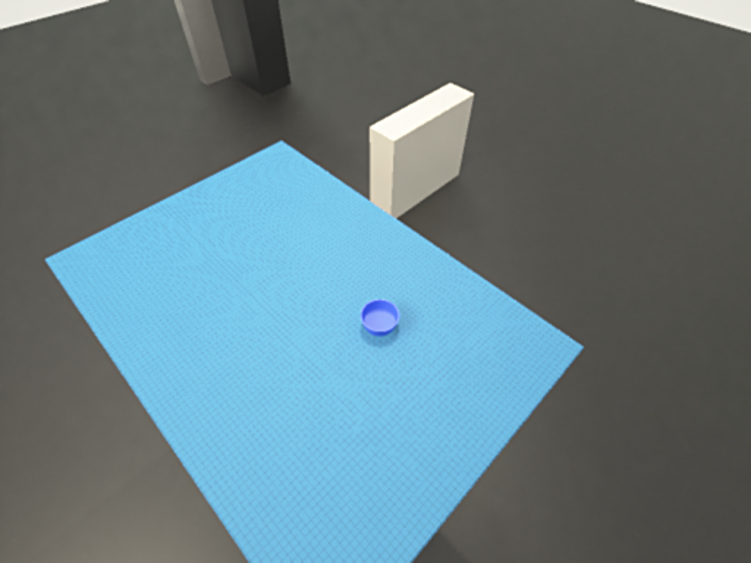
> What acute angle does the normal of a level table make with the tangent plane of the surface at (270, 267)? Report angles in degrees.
90
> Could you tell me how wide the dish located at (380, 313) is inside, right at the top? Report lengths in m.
0.059
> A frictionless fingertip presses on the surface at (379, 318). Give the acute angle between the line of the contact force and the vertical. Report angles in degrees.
0
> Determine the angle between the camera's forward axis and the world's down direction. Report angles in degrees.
38
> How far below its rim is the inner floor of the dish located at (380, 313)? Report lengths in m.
0.018
